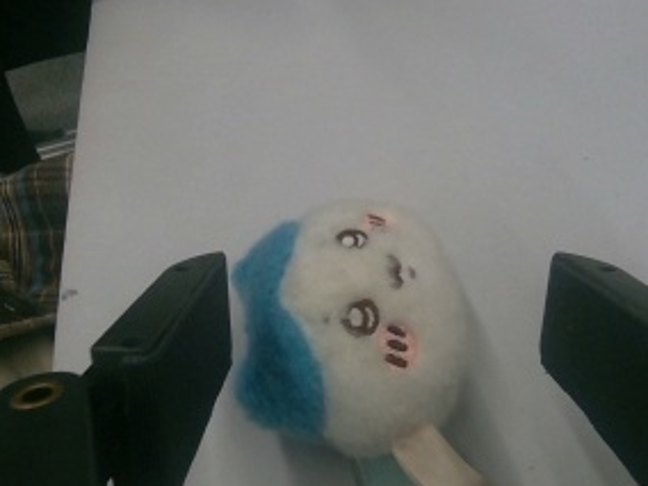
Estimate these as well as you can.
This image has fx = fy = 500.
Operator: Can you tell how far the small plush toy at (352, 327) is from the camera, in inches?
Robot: Approximately 4.1 inches.
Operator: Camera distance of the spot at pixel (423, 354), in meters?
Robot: Approximately 0.104 meters.
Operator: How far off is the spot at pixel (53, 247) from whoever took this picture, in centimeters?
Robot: Approximately 29.5 centimeters.
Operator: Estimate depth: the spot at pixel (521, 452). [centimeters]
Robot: Approximately 11.6 centimeters.
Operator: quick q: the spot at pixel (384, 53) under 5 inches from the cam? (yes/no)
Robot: No.
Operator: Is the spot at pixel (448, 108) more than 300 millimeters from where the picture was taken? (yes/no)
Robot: No.
